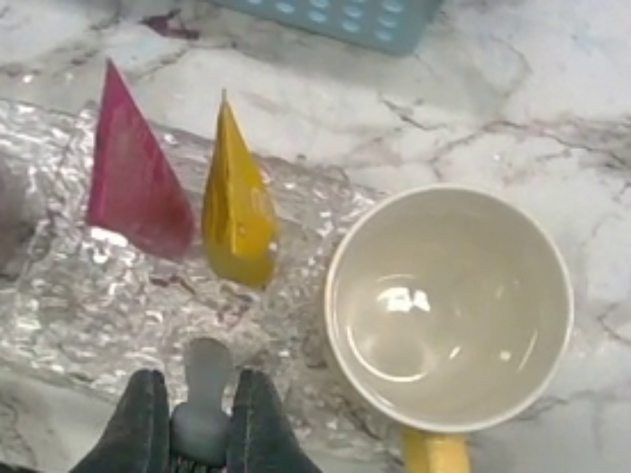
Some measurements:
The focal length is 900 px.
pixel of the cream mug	x=451, y=309
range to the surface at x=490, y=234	31cm
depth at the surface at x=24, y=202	39cm
